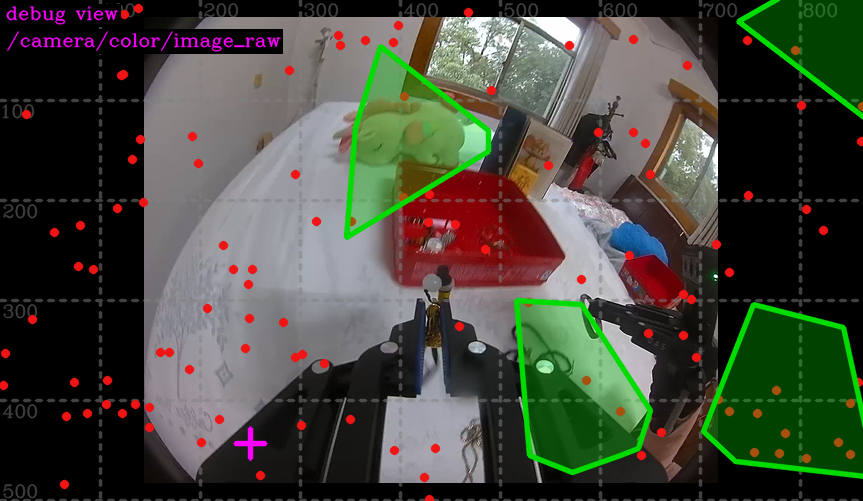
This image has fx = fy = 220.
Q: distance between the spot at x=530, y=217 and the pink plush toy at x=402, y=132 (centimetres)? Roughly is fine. Around 31 centimetres.
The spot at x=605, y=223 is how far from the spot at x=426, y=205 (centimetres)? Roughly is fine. Around 96 centimetres.
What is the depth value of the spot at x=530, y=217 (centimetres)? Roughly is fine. Around 38 centimetres.
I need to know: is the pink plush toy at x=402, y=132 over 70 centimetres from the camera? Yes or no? No.
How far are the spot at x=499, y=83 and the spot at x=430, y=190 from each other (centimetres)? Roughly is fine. Around 194 centimetres.
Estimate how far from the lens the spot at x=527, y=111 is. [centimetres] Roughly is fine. Around 178 centimetres.
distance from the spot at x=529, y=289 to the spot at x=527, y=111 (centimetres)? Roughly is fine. Around 227 centimetres.
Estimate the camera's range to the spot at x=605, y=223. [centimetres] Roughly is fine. Around 83 centimetres.
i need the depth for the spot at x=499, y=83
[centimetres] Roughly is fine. Around 154 centimetres.
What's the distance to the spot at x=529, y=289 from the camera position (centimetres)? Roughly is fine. Around 32 centimetres.
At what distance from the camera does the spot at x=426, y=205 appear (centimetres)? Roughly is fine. Around 41 centimetres.
